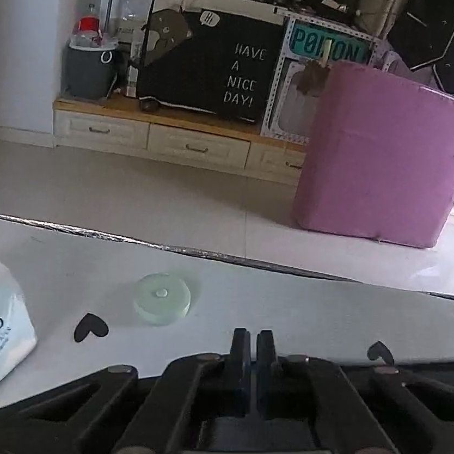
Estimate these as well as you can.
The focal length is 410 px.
Side to side, the width of the small pale green round lid is about 5.1 centimetres.
Of the small pale green round lid and the pink cushion block, the shallower in depth is the small pale green round lid.
